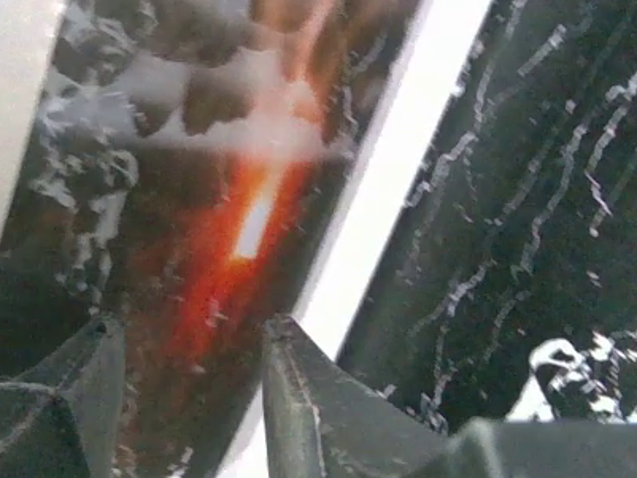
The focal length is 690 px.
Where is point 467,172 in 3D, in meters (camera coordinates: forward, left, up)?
(0.354, -0.072, 0.033)

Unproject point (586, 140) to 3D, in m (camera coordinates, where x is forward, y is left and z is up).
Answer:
(0.306, -0.111, 0.041)

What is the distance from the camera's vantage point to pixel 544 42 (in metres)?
0.335

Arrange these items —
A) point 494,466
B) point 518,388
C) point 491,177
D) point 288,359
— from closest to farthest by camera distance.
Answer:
point 494,466 < point 288,359 < point 518,388 < point 491,177

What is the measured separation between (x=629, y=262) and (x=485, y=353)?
74 millimetres

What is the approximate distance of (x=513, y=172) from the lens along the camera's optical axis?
13.05 inches

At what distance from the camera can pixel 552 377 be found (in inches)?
11.60

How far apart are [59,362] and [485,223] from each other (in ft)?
0.860

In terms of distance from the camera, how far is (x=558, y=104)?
1.054 feet

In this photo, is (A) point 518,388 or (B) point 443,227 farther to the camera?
(B) point 443,227

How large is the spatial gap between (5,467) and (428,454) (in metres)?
0.045

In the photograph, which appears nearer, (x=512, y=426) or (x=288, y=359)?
(x=512, y=426)

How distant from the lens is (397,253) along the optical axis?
0.381 meters

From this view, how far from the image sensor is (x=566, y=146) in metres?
0.314

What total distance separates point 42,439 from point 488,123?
0.303m

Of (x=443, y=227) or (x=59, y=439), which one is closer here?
(x=59, y=439)

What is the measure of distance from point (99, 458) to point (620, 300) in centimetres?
22.4

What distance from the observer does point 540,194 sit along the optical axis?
318mm

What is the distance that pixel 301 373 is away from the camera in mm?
104

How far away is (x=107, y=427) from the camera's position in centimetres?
12.6

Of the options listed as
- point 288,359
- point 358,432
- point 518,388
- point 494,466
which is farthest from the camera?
point 518,388

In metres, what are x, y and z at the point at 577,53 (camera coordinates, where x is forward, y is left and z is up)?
(0.319, -0.112, 0.081)
